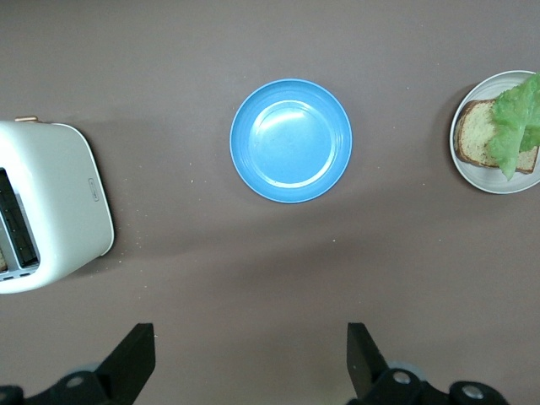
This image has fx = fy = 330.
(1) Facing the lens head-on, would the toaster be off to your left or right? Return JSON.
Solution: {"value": "right"}
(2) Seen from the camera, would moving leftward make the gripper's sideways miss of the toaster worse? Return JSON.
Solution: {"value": "no"}
